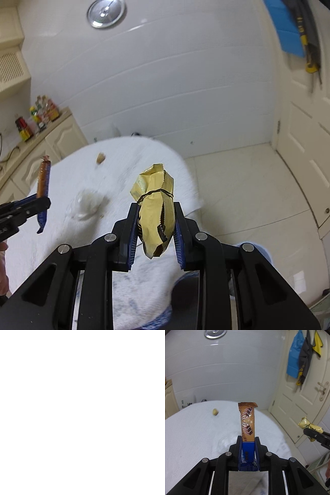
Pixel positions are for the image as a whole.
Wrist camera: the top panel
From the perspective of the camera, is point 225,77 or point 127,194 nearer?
point 127,194

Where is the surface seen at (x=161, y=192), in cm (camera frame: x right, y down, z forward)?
(-0.2, 1.9, 10.7)

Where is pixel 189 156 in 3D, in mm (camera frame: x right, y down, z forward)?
(225, -77, 1414)

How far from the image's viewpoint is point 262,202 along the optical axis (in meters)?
0.879

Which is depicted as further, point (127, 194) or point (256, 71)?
point (256, 71)

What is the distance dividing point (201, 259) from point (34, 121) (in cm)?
152.2

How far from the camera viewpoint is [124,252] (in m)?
0.067

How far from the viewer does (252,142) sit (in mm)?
1275

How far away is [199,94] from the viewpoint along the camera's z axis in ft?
3.407

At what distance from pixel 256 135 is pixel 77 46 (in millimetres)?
1636

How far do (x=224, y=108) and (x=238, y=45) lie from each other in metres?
0.516

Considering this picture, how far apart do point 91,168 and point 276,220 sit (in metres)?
1.024

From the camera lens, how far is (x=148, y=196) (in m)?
0.107

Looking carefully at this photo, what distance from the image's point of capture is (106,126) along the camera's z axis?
4.012 feet

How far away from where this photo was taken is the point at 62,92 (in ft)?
3.279

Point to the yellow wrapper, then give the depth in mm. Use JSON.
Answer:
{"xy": [156, 203], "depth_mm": 101}

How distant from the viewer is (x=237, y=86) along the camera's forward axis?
0.968 m

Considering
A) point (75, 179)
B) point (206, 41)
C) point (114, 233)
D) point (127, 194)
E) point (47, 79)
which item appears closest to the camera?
point (114, 233)
